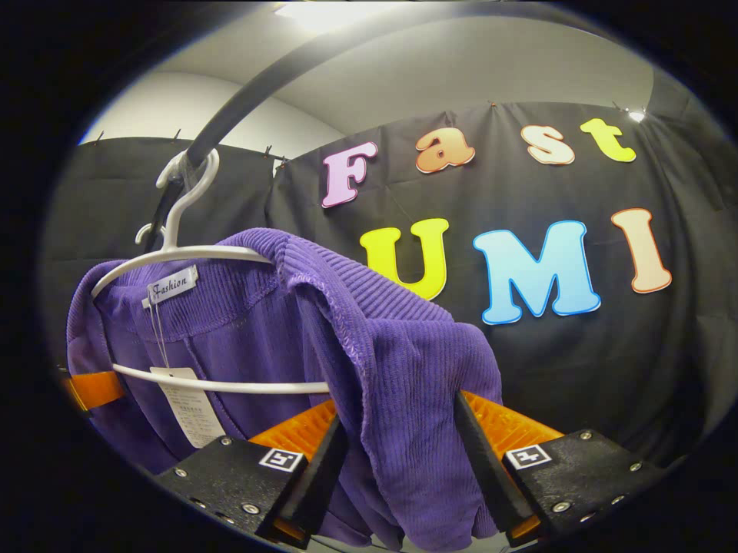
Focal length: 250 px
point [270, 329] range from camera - 153 millimeters
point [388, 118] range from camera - 2439 millimeters
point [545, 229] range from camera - 587 millimeters
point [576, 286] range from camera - 511 millimeters
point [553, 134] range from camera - 573 millimeters
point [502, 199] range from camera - 676 millimeters
